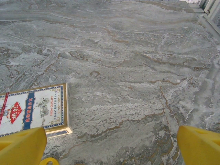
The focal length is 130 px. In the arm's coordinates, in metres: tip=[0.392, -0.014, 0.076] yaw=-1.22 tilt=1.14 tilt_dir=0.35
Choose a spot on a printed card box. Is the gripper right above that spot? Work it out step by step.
Printed card box: pixel (34, 108)
Spot straight below the gripper: (111, 153)
Gap right in the picture ≈ -0.084 m
Gap up in the picture ≈ 0.040 m
Picture right, in the arm's axes = (cos(yaw), sin(yaw)) = (cos(-1.22), sin(-1.22)) = (0.344, -0.939)
Picture up, in the arm's axes = (-sin(yaw), cos(yaw)) = (0.939, 0.344)
Move = gap right × picture right + gap up × picture up = -0.084 × (0.344, -0.939) + 0.040 × (0.939, 0.344) = (0.009, 0.093) m
New position = tip + move = (0.392, -0.014) + (0.009, 0.093) = (0.401, 0.079) m
Distance to move = √(0.009² + 0.093²) = 0.093 m
Lined up (within 0.02 m)? 0.093 ≥ 0.02, so no
